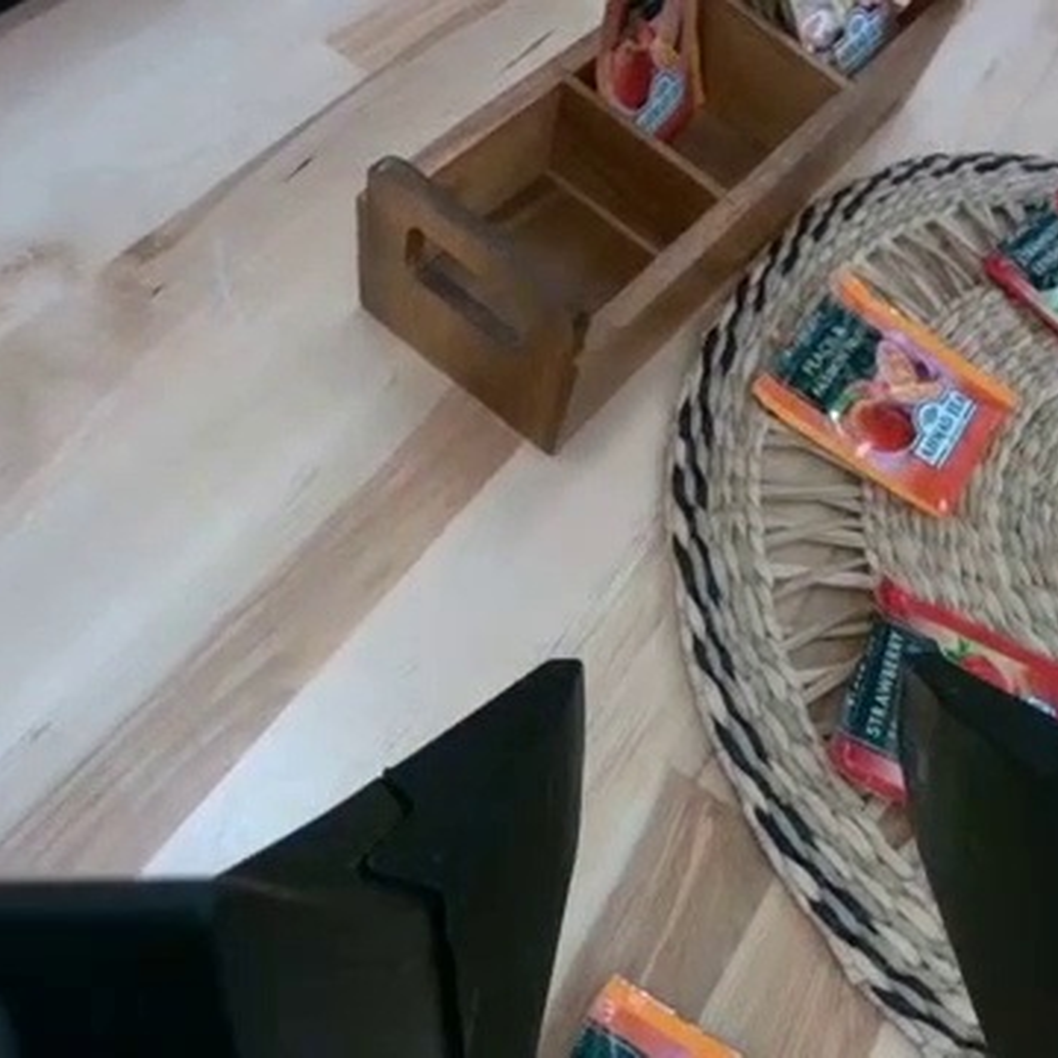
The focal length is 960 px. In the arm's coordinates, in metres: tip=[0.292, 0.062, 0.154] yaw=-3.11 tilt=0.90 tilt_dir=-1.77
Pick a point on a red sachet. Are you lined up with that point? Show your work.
Red sachet: at (653, 72)
Spot straight below the gripper: (535, 908)
Error right in the picture ~ 0.013 m
Error up in the picture ~ 0.258 m
Picture right, in the arm's axes = (cos(yaw), sin(yaw)) = (cos(-3.11), sin(-3.11)) = (-1.000, -0.032)
Picture up, in the arm's axes = (-sin(yaw), cos(yaw)) = (0.032, -1.000)
Move = error right * picture right + error up * picture up = 0.013 * (-1.000, -0.032) + 0.258 * (0.032, -1.000) = (-0.005, -0.258) m
Target = tip + move = (0.292, 0.062) + (-0.005, -0.258) = (0.287, -0.196) m
Distance to move = sqrt((-0.005)**2 + (-0.258)**2) = 0.258 m
Lined up (within 0.02 m)? 0.258 >= 0.02, so no
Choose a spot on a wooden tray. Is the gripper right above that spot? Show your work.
Wooden tray: at (595, 180)
Spot straight below the gripper: (535, 908)
Error right in the picture ~ -0.002 m
Error up in the picture ~ 0.220 m
Picture right, in the arm's axes = (cos(yaw), sin(yaw)) = (cos(-3.11), sin(-3.11)) = (-1.000, -0.032)
Picture up, in the arm's axes = (-sin(yaw), cos(yaw)) = (0.032, -1.000)
Move = error right * picture right + error up * picture up = -0.002 * (-1.000, -0.032) + 0.220 * (0.032, -1.000) = (0.009, -0.220) m
Target = tip + move = (0.292, 0.062) + (0.009, -0.220) = (0.301, -0.158) m
Distance to move = sqrt(0.009**2 + (-0.220)**2) = 0.220 m
Lined up (within 0.02 m)? 0.220 >= 0.02, so no
